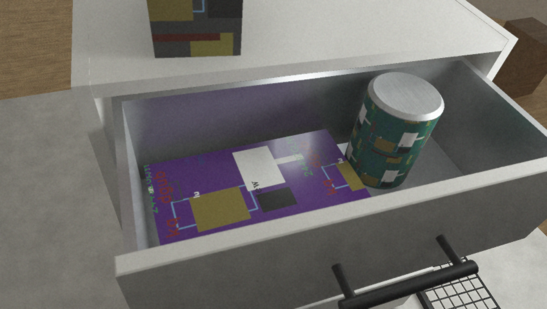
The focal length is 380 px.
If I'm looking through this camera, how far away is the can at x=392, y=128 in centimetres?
Looks like 35.7 cm.
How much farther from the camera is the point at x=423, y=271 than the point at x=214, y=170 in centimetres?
Depth difference is 17.0 cm.
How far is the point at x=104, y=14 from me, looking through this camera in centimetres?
It's 34.3 cm away.
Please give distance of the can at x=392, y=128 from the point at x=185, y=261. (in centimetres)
It's about 23.4 cm.
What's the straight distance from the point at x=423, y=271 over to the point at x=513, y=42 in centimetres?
Estimated: 32.3 cm.
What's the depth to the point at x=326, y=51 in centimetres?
Around 33.7 cm.
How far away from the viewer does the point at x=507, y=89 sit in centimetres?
Around 251.6 cm.
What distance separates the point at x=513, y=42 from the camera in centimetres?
Looks like 39.1 cm.
